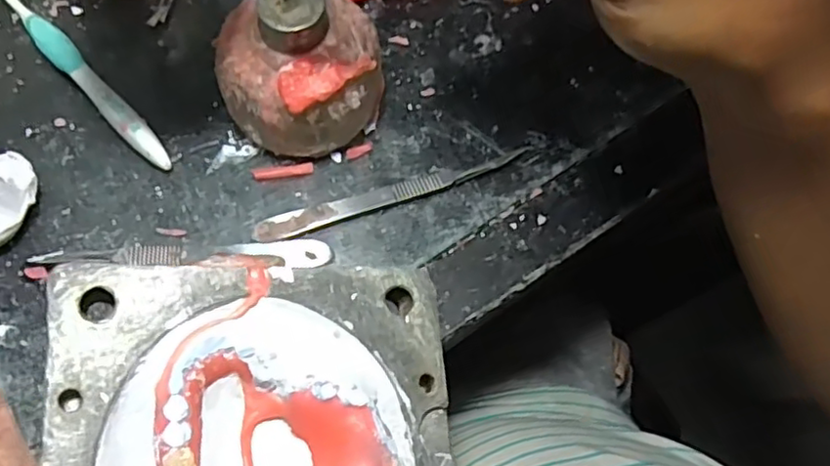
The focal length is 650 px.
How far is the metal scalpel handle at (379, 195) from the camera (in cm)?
31.3
